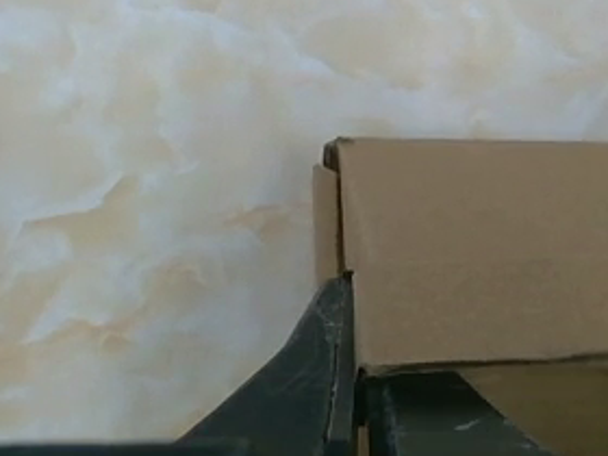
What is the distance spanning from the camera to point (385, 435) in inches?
3.24

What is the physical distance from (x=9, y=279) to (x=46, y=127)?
39 millimetres

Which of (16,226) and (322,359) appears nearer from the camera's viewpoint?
(322,359)

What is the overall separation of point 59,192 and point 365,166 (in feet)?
0.252

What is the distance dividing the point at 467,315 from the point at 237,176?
0.118 metres

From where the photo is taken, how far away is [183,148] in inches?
8.46

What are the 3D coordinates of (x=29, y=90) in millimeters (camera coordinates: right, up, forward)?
(-69, 35, 216)

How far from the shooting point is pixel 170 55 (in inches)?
8.68

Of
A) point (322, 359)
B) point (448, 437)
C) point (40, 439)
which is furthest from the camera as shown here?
point (40, 439)

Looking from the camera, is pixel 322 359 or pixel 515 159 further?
pixel 515 159

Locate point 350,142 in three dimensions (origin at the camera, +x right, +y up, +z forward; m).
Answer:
(0.012, 0.022, 0.212)

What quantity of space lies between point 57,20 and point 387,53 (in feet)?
0.283

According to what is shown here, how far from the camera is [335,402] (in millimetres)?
92

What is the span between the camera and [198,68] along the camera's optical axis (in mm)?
220

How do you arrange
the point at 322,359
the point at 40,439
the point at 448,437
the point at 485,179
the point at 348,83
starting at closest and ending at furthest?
the point at 448,437
the point at 322,359
the point at 485,179
the point at 40,439
the point at 348,83

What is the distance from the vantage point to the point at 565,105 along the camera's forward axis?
0.223 m

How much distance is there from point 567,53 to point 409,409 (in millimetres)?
165

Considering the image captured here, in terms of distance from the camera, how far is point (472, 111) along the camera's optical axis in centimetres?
22.1

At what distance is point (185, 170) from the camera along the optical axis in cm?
21.3

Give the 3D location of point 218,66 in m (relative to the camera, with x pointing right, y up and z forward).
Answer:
(-0.022, 0.042, 0.221)

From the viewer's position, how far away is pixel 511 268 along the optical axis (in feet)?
0.393

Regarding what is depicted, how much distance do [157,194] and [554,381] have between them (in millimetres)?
107

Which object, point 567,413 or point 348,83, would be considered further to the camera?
point 348,83
